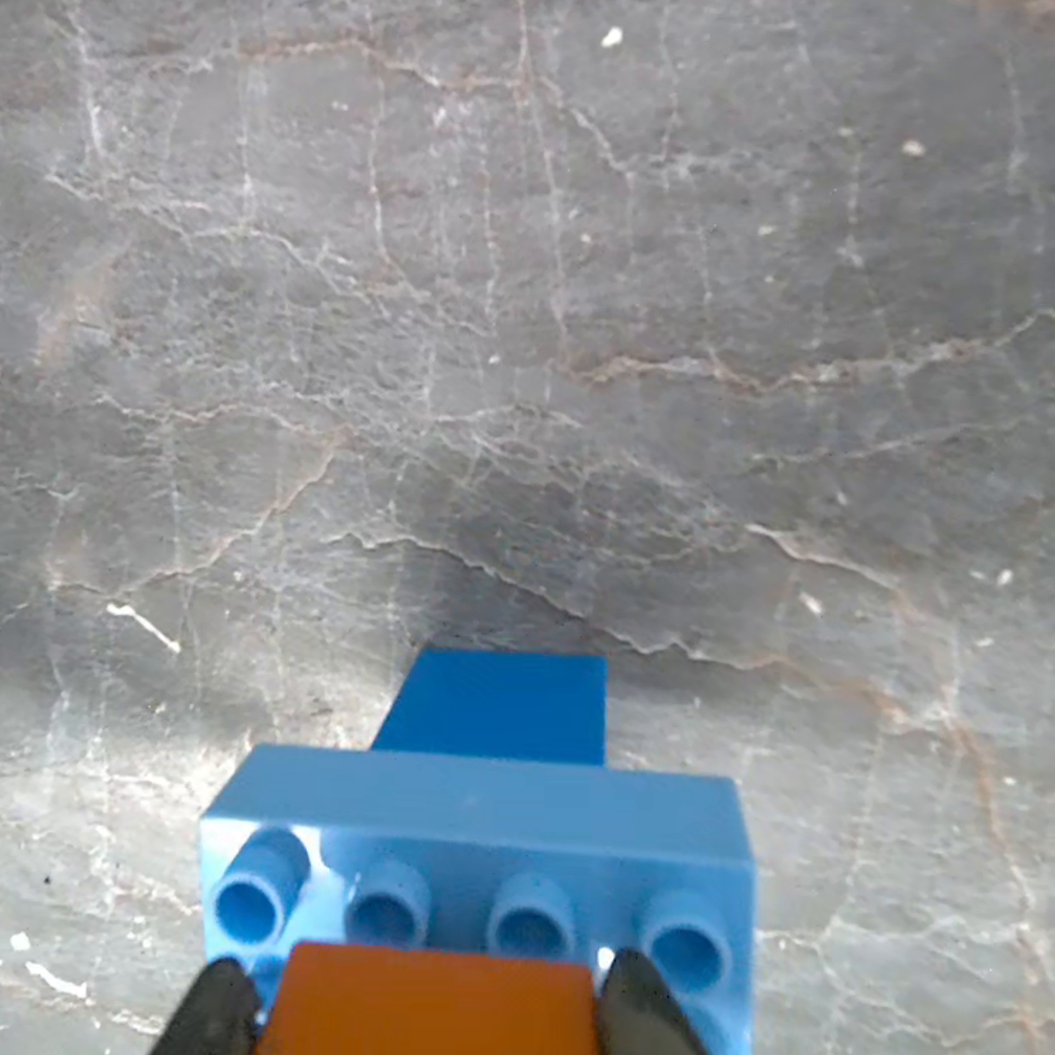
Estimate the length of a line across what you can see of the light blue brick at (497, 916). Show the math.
Real span ~ 6.1 cm
Edges: (202, 889), (753, 941)
Span in the image = sqrt((753 - 202)**2 + (941 - 889)**2) = 553 px
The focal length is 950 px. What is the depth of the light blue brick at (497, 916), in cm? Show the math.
Depth = focal length * real span / span in the image = 950 * 6.1 / 553 = 10.5 cm
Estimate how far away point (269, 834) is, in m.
0.110
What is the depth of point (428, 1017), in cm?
8.5
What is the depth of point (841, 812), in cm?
15.6
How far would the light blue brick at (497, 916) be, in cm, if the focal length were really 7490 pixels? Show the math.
Depth = focal length * real span / span in the image = 7490 * 6.1 / 553 = 82.6 cm
